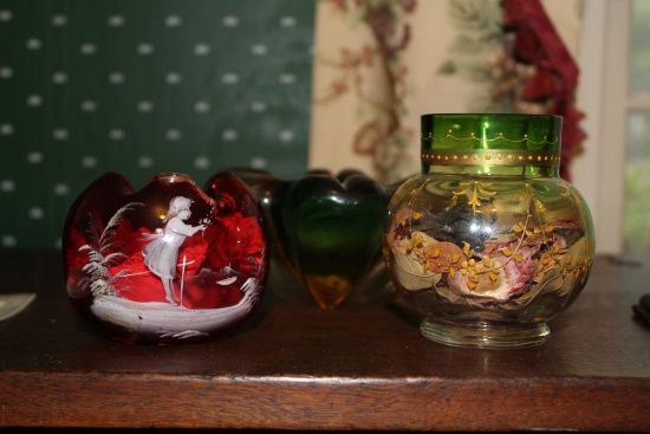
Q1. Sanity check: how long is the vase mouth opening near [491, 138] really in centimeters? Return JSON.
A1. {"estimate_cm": 7.0}

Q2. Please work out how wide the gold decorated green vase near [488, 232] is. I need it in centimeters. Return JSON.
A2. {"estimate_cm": 10.3}

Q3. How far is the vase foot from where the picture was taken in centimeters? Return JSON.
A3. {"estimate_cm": 58.8}

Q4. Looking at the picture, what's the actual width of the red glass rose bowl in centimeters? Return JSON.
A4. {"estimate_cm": 9.9}

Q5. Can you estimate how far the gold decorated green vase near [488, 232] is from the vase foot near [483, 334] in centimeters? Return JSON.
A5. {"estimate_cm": 5.8}

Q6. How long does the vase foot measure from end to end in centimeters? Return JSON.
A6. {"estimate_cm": 6.6}

